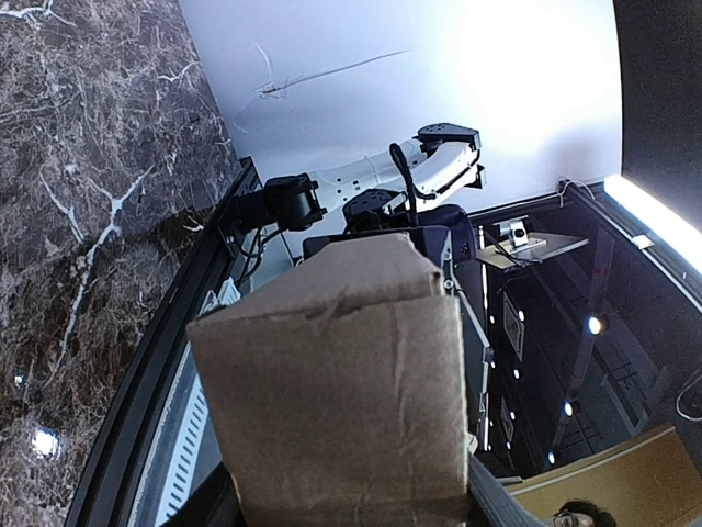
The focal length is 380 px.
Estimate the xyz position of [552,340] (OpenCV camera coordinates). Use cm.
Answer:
(256.3, 92.1, 403.7)

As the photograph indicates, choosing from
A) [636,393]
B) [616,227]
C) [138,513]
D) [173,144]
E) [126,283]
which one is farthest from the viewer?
[636,393]

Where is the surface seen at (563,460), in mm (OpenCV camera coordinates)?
(2946, 2595, 3945)

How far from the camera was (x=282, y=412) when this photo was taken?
0.229 ft

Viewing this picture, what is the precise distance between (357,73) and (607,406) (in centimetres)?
427.8

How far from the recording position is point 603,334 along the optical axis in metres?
3.288

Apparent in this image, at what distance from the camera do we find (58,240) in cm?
24.1

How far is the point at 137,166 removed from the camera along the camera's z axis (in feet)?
1.222

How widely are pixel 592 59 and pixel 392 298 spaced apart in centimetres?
96.5

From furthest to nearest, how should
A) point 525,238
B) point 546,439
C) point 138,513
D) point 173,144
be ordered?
1. point 546,439
2. point 525,238
3. point 173,144
4. point 138,513

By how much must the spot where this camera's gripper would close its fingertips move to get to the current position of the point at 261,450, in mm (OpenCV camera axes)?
(-19, -15, -21)

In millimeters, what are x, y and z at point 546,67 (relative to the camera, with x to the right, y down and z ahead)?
(462, -444, 681)

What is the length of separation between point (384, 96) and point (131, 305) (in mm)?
636

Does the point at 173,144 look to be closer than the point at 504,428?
Yes

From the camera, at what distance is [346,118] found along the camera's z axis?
0.754m

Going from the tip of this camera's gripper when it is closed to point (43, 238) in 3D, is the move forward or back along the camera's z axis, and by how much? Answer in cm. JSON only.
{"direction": "forward", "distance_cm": 13.3}

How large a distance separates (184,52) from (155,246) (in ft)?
1.276

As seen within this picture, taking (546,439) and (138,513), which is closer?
(138,513)

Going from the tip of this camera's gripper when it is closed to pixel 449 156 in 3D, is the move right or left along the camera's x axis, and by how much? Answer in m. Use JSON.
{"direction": "right", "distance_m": 0.151}

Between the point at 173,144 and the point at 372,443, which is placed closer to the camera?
the point at 372,443

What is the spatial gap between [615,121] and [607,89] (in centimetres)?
9.0

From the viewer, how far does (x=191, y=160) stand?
0.513m

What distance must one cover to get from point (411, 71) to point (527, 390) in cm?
507.6

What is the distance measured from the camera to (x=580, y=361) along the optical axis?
354.4cm

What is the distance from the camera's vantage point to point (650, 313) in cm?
261.0

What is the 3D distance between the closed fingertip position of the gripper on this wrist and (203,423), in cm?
34.8

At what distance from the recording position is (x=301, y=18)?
0.637 metres
